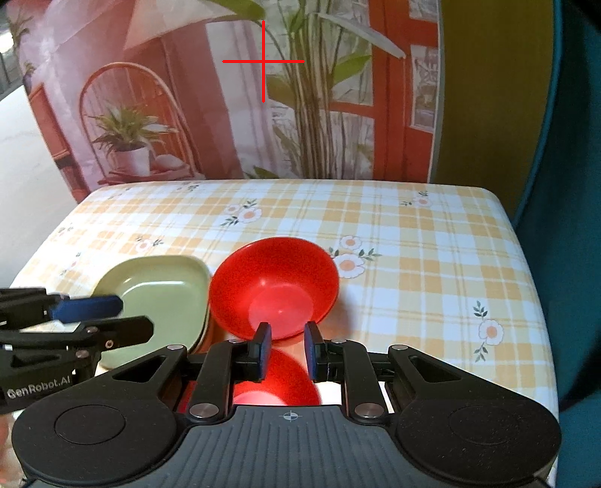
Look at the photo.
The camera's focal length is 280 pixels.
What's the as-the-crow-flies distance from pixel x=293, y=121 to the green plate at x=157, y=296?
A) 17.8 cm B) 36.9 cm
B
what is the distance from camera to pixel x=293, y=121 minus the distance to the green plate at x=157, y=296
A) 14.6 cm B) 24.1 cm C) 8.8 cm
A
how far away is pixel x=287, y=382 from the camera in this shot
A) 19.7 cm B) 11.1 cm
A
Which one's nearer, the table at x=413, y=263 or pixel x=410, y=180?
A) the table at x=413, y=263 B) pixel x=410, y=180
A
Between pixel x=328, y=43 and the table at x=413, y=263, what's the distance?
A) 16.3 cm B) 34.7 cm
B
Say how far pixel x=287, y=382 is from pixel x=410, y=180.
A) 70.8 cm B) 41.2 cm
B
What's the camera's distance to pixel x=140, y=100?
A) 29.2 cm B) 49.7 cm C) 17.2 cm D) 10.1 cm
B
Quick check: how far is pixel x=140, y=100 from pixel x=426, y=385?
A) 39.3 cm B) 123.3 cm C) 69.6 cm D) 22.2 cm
C
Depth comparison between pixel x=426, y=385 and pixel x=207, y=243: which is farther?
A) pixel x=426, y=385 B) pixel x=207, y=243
B
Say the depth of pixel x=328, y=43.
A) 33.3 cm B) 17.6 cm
A
